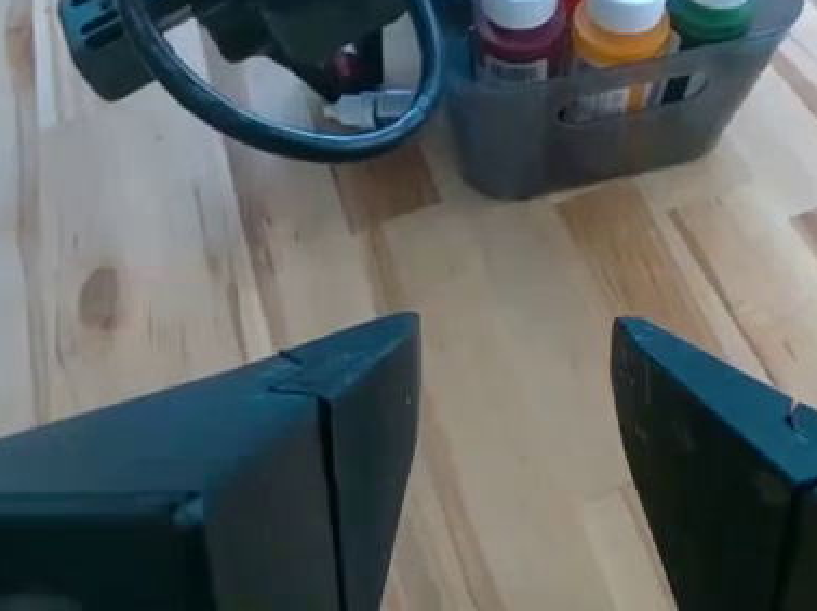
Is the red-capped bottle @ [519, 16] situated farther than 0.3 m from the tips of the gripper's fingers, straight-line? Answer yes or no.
No
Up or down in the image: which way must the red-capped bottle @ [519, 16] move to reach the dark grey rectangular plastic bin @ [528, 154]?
Down
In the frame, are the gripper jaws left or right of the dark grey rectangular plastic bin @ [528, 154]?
Left
